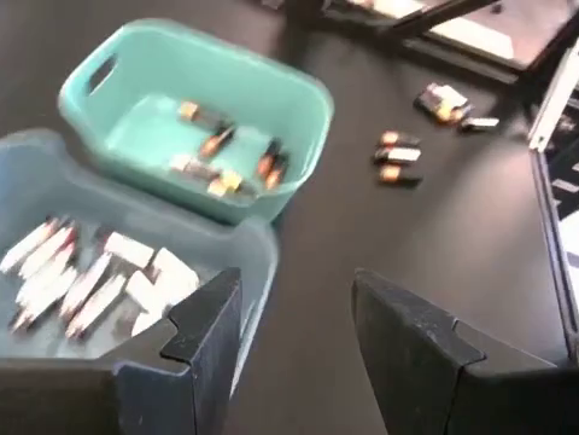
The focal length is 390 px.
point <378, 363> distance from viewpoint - 88mm.
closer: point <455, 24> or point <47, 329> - Point <47, 329>.
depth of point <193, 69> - 387mm.
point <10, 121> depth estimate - 354mm.
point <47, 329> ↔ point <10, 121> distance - 215mm.
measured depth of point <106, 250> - 304mm.
